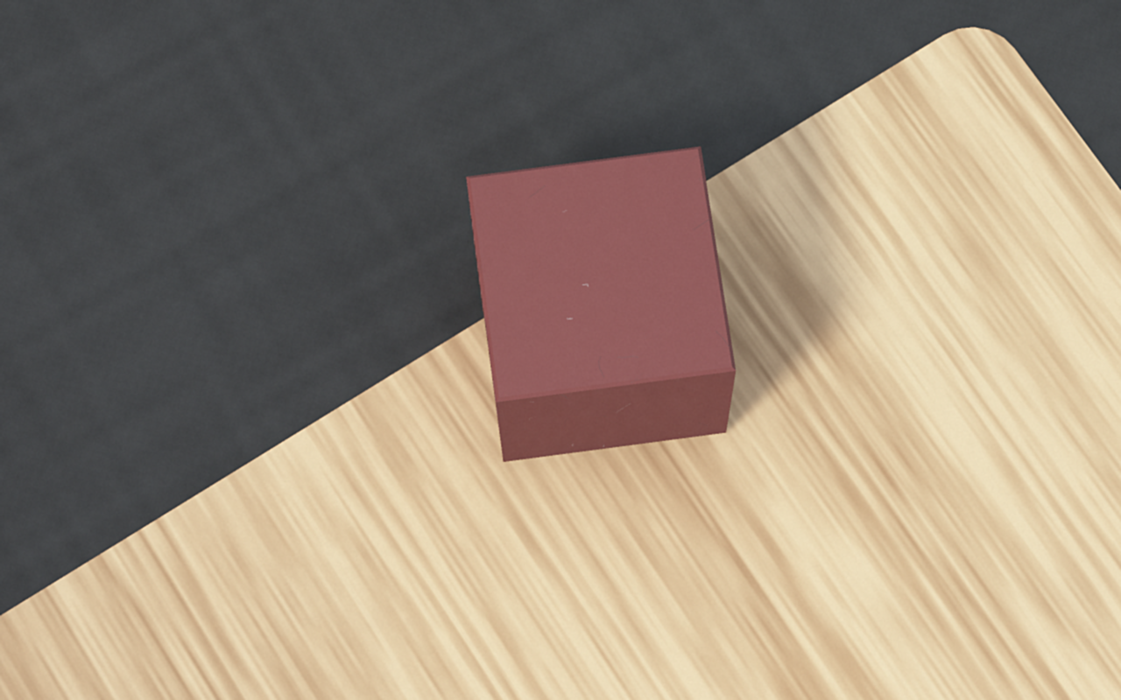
I need the actual distance from the point at (x=651, y=170) to the block at (x=602, y=304), not the on-screen one. That's roughly 0.026 metres.
How far apart are the point at (x=179, y=264) and the point at (x=145, y=519) in real space, point to point? 0.049 metres or so.
Between the point at (x=546, y=235) and the point at (x=841, y=31), what's the distance? I get 0.088 metres.
How far away from the viewer does the block at (x=602, y=304) sit? About 0.505 metres.
Report the depth value at the point at (x=179, y=264). Its depth is about 0.552 metres.
What's the z-distance of the point at (x=651, y=170) from the camera? Depth: 0.512 metres.
From the camera, how far is the point at (x=145, y=519)? About 0.538 metres.
